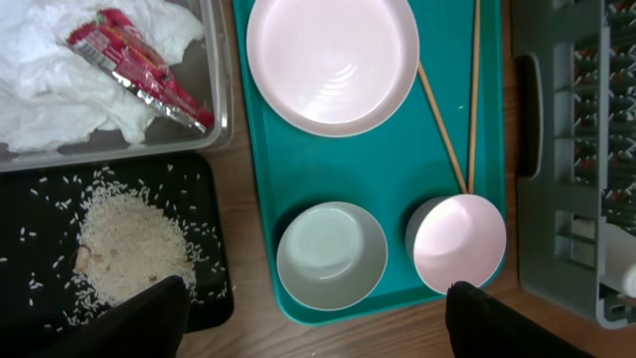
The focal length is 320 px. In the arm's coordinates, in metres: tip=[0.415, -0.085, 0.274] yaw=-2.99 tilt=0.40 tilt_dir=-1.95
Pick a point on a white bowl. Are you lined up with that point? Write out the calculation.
White bowl: at (332, 258)
Spot straight below the gripper: (267, 182)
Error right in the image ≈ 0.076 m
Error up in the image ≈ -0.092 m
Image right, in the arm's axes = (cos(yaw), sin(yaw)) = (cos(-2.99), sin(-2.99)) = (-0.989, -0.151)
Image up, in the arm's axes = (-sin(yaw), cos(yaw)) = (0.151, -0.989)
Move = error right × image right + error up × image up = 0.076 × (-0.989, -0.151) + (-0.092) × (0.151, -0.989) = (-0.089, 0.080) m
New position = tip + move = (0.415, -0.085) + (-0.089, 0.080) = (0.326, -0.005) m
Length of the move = √((-0.089)² + 0.080²) = 0.120 m
Lined up (within 0.02 m)? 0.120 ≥ 0.02, so no
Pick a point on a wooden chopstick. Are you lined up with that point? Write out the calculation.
Wooden chopstick: at (420, 68)
Spot straight below the gripper: (267, 182)
Error right in the image ≈ 0.176 m
Error up in the image ≈ 0.132 m
Image right, in the arm's axes = (cos(yaw), sin(yaw)) = (cos(-2.99), sin(-2.99)) = (-0.989, -0.151)
Image up, in the arm's axes = (-sin(yaw), cos(yaw)) = (0.151, -0.989)
Move = error right × image right + error up × image up = 0.176 × (-0.989, -0.151) + 0.132 × (0.151, -0.989) = (-0.154, -0.157) m
New position = tip + move = (0.415, -0.085) + (-0.154, -0.157) = (0.261, -0.242) m
Length of the move = √((-0.154)² + (-0.157)²) = 0.220 m
Lined up (within 0.02 m)? 0.220 ≥ 0.02, so no
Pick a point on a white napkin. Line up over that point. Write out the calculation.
White napkin: at (63, 100)
Spot straight below the gripper: (267, 182)
Error right in the image ≈ -0.187 m
Error up in the image ≈ 0.082 m
Image right, in the arm's axes = (cos(yaw), sin(yaw)) = (cos(-2.99), sin(-2.99)) = (-0.989, -0.151)
Image up, in the arm's axes = (-sin(yaw), cos(yaw)) = (0.151, -0.989)
Move = error right × image right + error up × image up = -0.187 × (-0.989, -0.151) + 0.082 × (0.151, -0.989) = (0.197, -0.053) m
New position = tip + move = (0.415, -0.085) + (0.197, -0.053) = (0.612, -0.138) m
Length of the move = √(0.197² + (-0.053)²) = 0.204 m
Lined up before moving (within 0.02 m)? 0.204 ≥ 0.02, so no
